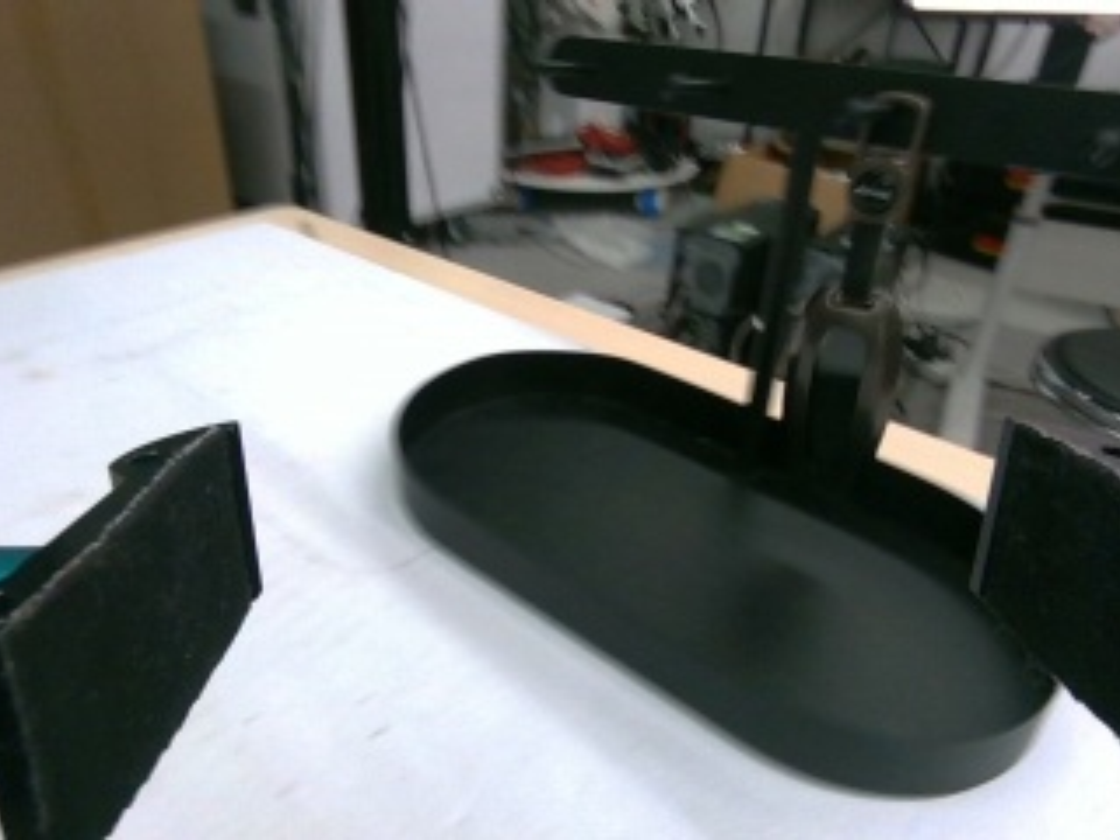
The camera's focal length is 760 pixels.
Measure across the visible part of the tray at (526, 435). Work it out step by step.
Real span: about 29.9 cm
Edge pixels: (405, 413), (1042, 712)
Apparent span = sqrt((1042 - 405)^2 + (712 - 413)^2) = 704 px
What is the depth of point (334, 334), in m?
0.508
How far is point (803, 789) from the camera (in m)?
0.243
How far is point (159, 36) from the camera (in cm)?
155.9
